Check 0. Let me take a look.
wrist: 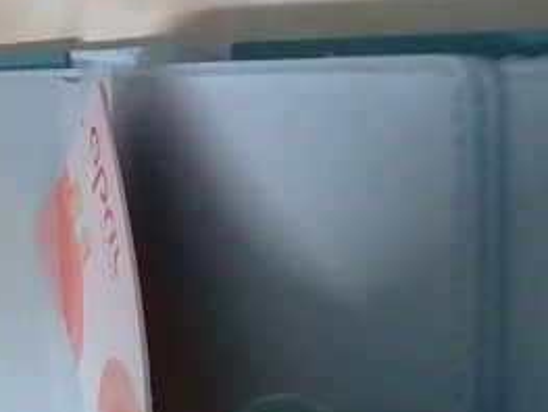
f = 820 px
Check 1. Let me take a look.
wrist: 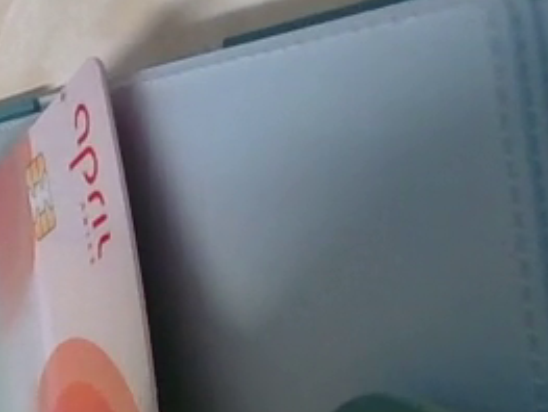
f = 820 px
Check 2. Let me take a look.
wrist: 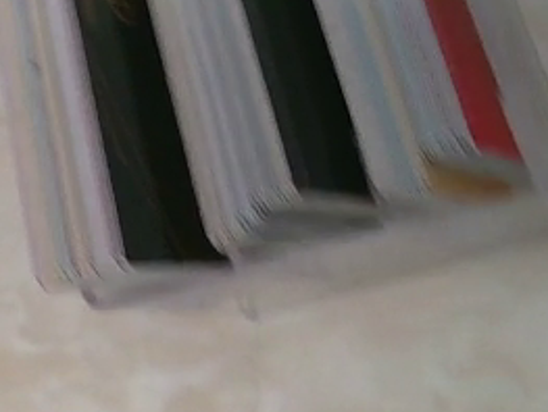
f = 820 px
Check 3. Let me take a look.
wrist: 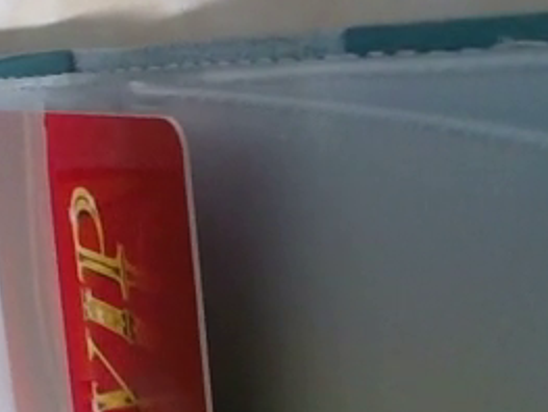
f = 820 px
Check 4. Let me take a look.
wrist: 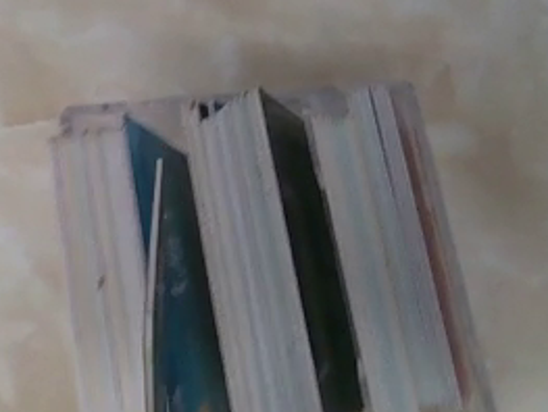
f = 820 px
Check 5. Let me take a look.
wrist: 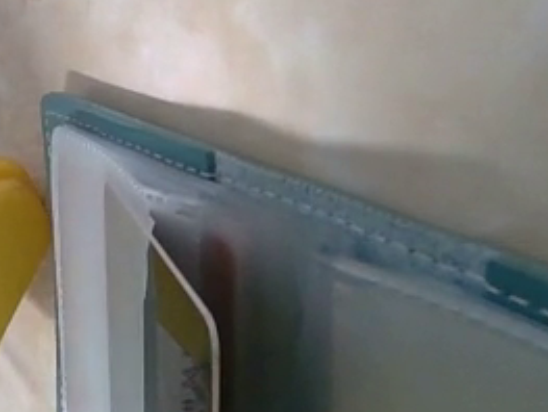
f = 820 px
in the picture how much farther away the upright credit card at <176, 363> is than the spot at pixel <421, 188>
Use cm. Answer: It's 2.0 centimeters deeper.
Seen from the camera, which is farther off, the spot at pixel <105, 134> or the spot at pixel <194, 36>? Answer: The spot at pixel <105, 134> is further away.
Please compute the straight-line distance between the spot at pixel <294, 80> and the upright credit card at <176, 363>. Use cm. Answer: About 3.8 centimeters, straight-line.
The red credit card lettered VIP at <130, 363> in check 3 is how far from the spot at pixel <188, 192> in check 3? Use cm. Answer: About 2.2 centimeters apart.
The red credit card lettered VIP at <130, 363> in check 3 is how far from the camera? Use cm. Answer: Around 8.9 centimeters.
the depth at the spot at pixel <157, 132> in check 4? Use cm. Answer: The spot at pixel <157, 132> in check 4 sits about 20.1 centimeters away.
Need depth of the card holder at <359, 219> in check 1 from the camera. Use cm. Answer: About 8.4 centimeters.
